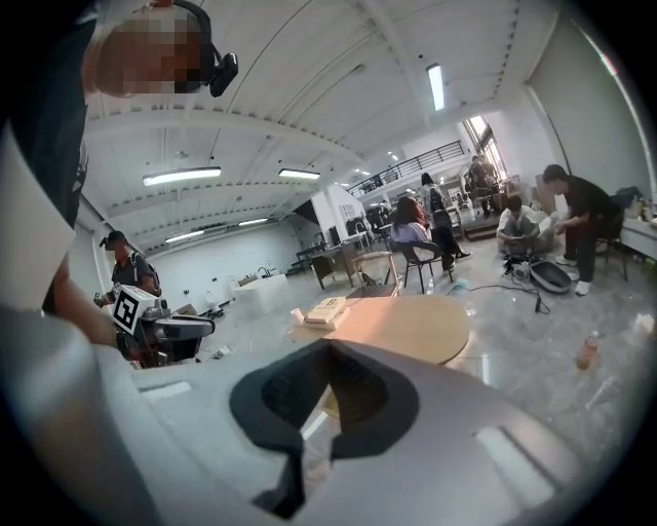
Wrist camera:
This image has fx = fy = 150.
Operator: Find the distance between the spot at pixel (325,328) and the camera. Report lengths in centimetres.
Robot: 83 cm.
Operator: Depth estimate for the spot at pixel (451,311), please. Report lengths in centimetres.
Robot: 58 cm.
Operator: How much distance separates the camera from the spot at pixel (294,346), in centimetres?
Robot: 153 cm.
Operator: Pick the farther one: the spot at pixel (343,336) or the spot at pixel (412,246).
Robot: The spot at pixel (412,246).
